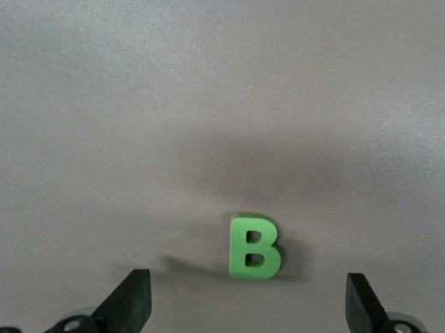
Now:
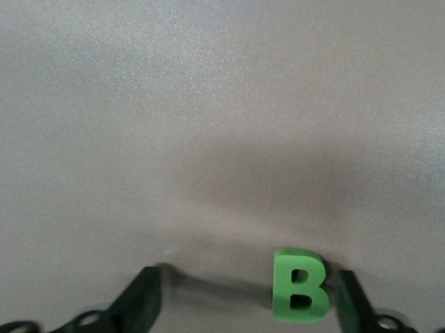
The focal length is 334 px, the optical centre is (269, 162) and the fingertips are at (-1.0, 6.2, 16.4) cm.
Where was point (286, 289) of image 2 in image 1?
[242, 248]
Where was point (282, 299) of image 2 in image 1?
[237, 257]
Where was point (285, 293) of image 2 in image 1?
[240, 252]
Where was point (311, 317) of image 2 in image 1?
[264, 274]
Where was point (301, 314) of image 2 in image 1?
[255, 271]
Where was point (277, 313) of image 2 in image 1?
[233, 271]
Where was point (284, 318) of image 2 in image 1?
[240, 276]
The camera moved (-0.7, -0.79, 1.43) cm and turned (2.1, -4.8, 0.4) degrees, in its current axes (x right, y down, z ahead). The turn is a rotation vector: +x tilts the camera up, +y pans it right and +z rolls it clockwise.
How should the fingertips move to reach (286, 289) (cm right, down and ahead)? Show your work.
Match in image 1: (242, 248)
Lens distortion: small
Corrected for the turn = (242, 248) rotated by (-2.1, 4.8, -0.4) degrees = (271, 261)
Shift in y = 261 - 289 = -28 px
Pixels from centre = 261 - 162 = 99 px
Depth = (focal length × move down - pixels from centre × move ahead) / shift = (334 × (-0.79) - 99 × 1.43) / (-28) = (-263.86 - 141.57) / (-28) = -405.43 / (-28) = 14.5 cm
Right of the camera = (x - centre x) × depth / focal length = (286 - 269) × 14.5 / 334 = 0.7 cm
Down from the camera = (y - centre y) × depth / focal length = (289 - 162) × 14.5 / 334 = 5.5 cm
From the fingertips = (right, down, depth) - fingertips = (0.7, 5.5, 14.5) - (-1.0, 6.2, 16.4) = (1.7, -0.7, -1.9) cm
Between the fingers? yes
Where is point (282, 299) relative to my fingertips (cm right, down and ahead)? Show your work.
Match in image 1: (237, 257)
Lens distortion: small
Corrected for the turn = (237, 257) rotated by (-2.1, 4.8, -0.4) degrees = (266, 270)
Shift in y = 270 - 299 = -29 px
Pixels from centre = 270 - 162 = 108 px
Depth = (focal length × move down - pixels from centre × move ahead) / shift = (334 × (-0.79) - 108 × 1.43) / (-29) = (-263.86 - 154.44) / (-29) = -418.3 / (-29) = 14.4 cm
Right of the camera = (x - centre x) × depth / focal length = (282 - 269) × 14.4 / 334 = 0.6 cm
Down from the camera = (y - centre y) × depth / focal length = (299 - 162) × 14.4 / 334 = 5.9 cm
From the fingertips = (right, down, depth) - fingertips = (0.6, 5.9, 14.4) - (-1.0, 6.2, 16.4) = (1.6, -0.3, -2.0) cm
Between the fingers? yes
